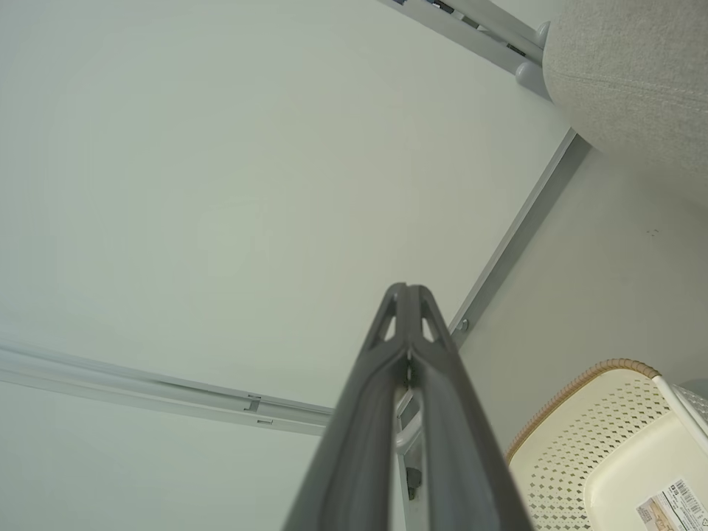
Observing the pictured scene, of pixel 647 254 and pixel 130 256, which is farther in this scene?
pixel 130 256

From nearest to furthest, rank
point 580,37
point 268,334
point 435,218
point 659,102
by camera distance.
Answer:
point 659,102 < point 580,37 < point 435,218 < point 268,334

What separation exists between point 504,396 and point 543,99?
0.582m

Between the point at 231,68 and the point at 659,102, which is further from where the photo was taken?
the point at 231,68

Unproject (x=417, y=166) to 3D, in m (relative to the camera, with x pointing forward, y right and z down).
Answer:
(0.675, 0.122, -0.189)

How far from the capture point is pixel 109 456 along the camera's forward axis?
0.762 metres

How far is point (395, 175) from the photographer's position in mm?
687

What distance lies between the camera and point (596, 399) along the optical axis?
0.388 m

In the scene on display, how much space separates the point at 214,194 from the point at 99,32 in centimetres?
29.4

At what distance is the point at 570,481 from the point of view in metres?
0.457

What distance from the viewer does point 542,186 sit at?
68.5 cm

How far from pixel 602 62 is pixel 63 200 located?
0.859 metres

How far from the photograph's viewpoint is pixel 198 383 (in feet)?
3.119

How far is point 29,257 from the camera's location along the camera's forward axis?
0.772 meters

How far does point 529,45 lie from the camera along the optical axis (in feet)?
1.849

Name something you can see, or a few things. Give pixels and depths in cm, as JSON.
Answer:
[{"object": "basket", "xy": [633, 449], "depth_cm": 41.2}]

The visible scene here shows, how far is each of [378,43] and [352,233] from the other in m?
0.344

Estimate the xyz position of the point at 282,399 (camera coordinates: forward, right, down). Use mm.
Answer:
(978, -185, 354)
